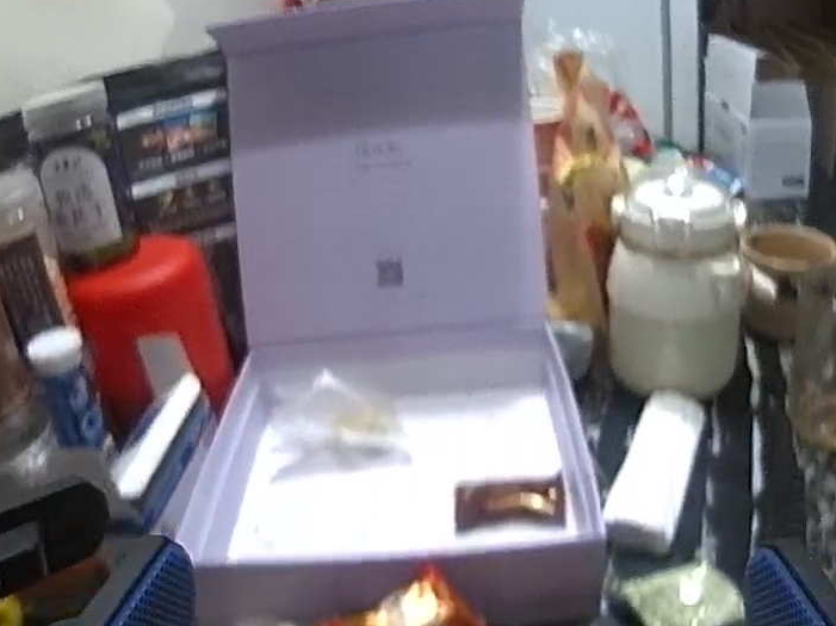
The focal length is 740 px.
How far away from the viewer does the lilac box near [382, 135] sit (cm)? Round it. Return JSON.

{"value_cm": 51}

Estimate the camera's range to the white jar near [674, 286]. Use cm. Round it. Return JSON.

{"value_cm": 47}

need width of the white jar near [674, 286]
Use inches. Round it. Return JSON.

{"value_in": 4}

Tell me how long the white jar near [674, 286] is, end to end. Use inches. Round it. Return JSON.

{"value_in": 6}

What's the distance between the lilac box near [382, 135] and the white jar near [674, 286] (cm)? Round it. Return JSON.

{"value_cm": 23}

